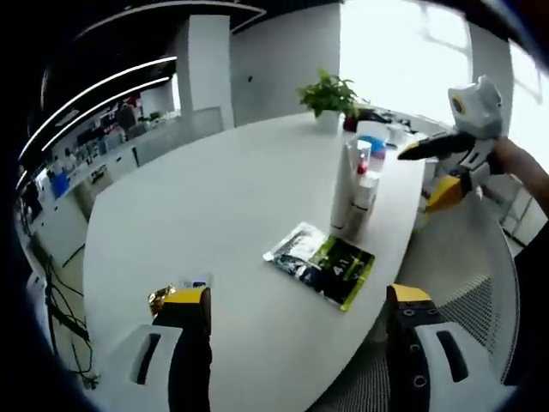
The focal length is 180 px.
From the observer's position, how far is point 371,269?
0.895ft

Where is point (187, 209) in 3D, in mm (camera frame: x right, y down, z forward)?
(-269, -2, 410)

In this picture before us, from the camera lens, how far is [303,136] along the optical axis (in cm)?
87.2

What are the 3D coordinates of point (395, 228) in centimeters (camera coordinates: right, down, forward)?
(22.2, 3.8, 34.5)

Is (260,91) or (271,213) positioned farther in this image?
(260,91)

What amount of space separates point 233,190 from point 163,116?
496.3 centimetres

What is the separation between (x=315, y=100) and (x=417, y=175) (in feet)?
2.241

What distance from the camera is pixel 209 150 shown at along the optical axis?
768mm

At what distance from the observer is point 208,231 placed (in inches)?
13.86

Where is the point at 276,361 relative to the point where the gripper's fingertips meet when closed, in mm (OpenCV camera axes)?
(-17, 137, 43)

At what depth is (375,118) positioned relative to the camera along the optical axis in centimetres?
109.8

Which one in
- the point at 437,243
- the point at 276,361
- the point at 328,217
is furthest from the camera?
the point at 437,243

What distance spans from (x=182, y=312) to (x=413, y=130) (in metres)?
1.678

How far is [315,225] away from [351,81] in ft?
3.520

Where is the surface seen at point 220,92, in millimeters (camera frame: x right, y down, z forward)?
(-1065, -1758, 2125)

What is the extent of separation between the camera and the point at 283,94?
7.574ft

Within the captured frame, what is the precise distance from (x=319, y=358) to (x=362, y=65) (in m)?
2.398

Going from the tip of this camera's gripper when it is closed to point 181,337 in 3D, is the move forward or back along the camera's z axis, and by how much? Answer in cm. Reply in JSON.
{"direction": "back", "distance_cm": 7.1}

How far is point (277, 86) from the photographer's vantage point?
226.6 cm

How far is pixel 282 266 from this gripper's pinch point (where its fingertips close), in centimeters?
16.5

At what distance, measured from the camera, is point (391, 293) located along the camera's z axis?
0.099 m

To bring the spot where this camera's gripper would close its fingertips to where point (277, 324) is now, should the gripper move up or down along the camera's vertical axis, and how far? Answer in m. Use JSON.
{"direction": "down", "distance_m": 0.103}

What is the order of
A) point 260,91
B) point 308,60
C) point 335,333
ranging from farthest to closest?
point 260,91, point 308,60, point 335,333

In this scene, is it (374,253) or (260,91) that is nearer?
(374,253)

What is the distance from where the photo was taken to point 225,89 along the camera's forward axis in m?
2.152

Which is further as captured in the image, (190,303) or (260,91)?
(260,91)

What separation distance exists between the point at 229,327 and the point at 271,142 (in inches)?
29.90
